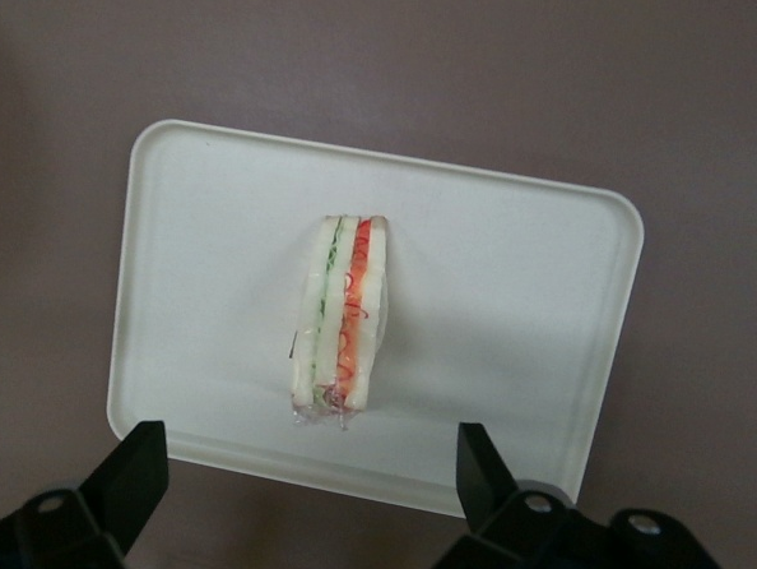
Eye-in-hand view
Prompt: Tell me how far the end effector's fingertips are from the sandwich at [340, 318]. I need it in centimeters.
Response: 14.5 cm.

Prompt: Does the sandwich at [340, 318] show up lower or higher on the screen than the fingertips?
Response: Higher.

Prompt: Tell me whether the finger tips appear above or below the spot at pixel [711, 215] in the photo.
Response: Below.

